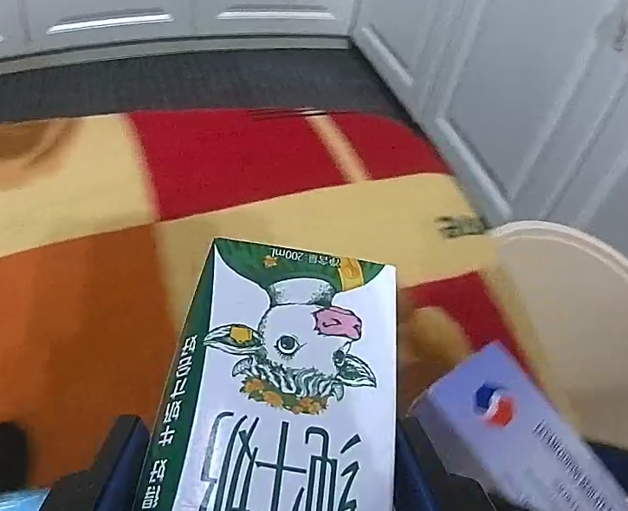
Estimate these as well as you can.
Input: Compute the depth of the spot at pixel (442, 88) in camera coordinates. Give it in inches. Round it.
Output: about 46 inches
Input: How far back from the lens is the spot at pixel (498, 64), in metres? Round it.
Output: about 0.96 metres
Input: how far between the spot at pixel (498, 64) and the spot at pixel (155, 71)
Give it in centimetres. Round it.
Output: about 87 centimetres
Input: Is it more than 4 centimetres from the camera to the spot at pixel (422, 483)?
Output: yes
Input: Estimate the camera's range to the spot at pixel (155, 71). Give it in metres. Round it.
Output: about 1.33 metres
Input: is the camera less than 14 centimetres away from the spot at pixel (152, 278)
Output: no
